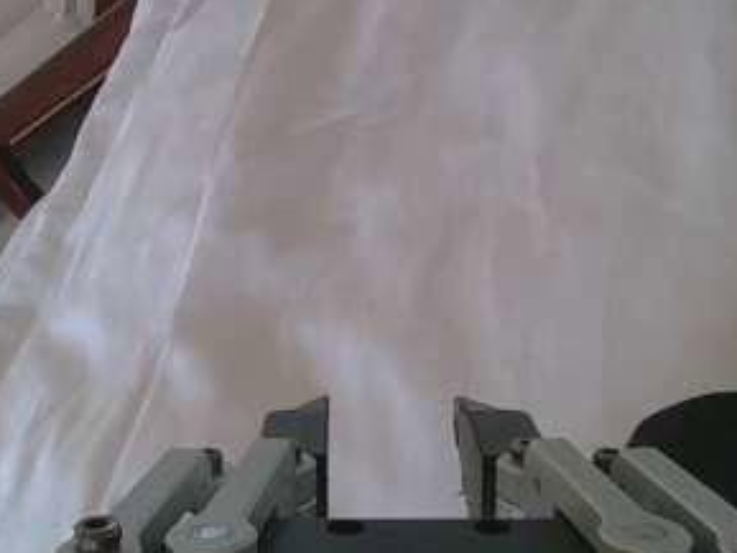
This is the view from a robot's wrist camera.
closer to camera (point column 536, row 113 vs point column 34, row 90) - point column 536, row 113
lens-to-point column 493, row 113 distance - 18.0 inches
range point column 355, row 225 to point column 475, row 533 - 13.2 inches
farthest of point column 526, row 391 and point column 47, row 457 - point column 47, row 457
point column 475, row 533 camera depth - 5.5 inches
